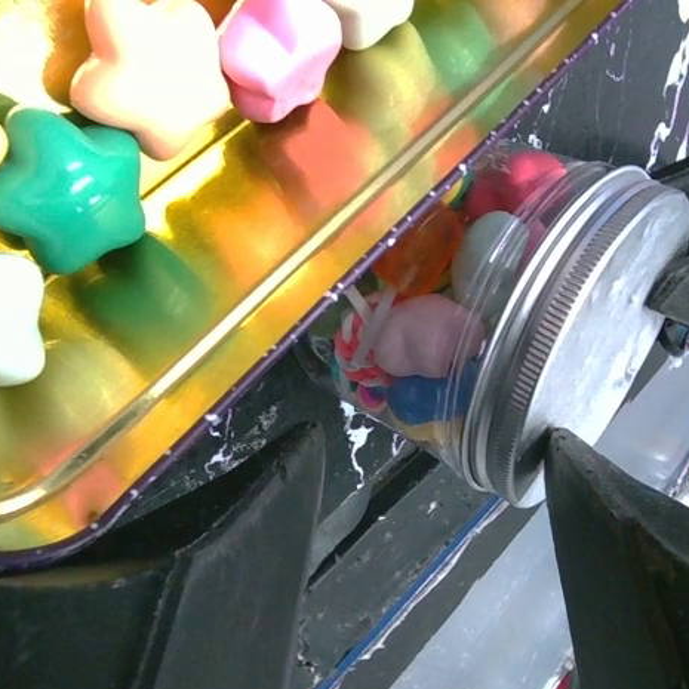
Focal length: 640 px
To reach the round silver lid at pixel (575,332), the hand has to go right.
